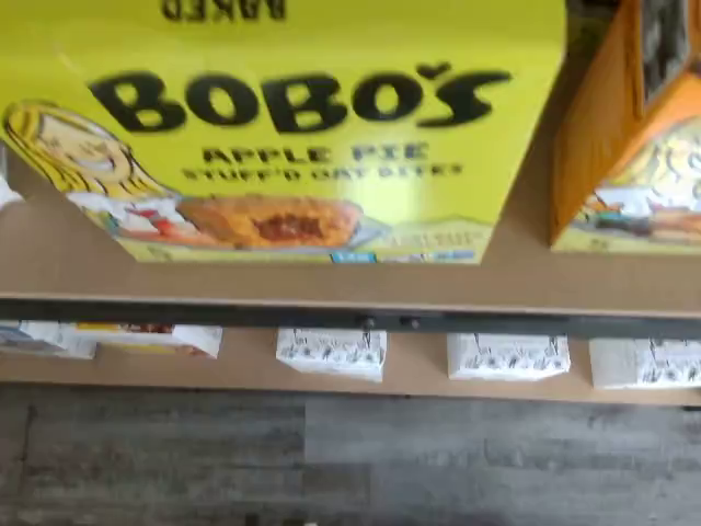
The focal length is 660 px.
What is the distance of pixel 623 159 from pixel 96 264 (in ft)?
0.74

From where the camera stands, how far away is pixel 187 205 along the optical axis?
0.23m

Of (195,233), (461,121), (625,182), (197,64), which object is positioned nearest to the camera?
(197,64)

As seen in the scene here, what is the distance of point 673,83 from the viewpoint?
0.545 feet

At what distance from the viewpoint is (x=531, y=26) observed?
0.15 m

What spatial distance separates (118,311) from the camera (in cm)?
32.6

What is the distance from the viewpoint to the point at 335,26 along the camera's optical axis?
15.0 cm

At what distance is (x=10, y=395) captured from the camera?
3.359ft

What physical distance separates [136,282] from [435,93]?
0.610 ft

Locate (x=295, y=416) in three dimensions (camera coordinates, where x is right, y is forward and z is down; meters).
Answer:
(-0.097, 0.990, 0.212)

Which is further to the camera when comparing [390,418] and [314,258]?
[390,418]

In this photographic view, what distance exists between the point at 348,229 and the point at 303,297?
0.181ft

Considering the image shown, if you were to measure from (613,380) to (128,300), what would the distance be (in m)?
0.67

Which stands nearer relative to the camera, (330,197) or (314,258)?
(330,197)

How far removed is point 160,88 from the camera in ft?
0.54

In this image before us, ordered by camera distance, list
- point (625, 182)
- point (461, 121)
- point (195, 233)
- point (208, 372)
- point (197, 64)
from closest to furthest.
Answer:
point (197, 64), point (461, 121), point (625, 182), point (195, 233), point (208, 372)

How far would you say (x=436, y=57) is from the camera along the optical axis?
0.15 meters

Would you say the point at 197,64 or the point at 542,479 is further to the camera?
the point at 542,479

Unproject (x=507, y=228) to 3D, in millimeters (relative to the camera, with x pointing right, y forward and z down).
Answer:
(66, 294, -21)

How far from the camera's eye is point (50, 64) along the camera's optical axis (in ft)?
0.51

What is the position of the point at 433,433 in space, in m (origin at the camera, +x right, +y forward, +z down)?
(0.108, 0.973, 0.233)

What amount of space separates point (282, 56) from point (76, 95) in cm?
5.6
